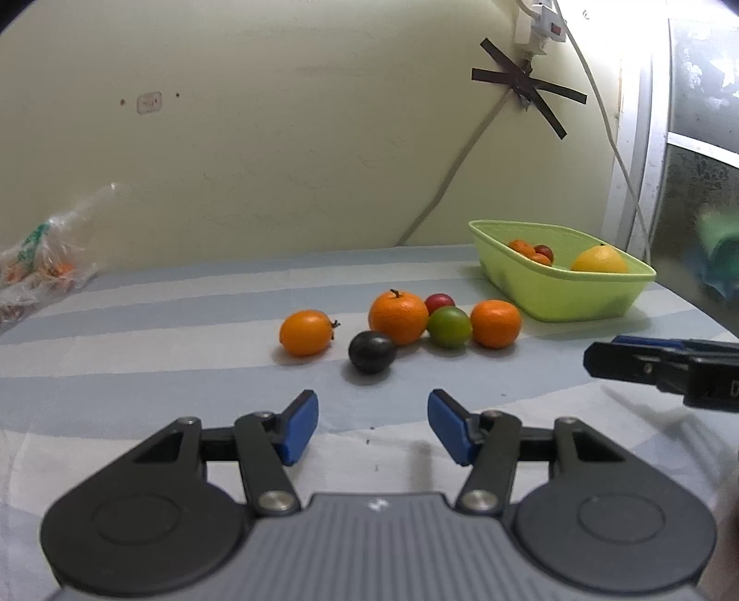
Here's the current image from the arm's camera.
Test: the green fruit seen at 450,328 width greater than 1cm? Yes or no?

yes

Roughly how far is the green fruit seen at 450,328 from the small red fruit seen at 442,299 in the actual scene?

4.0cm

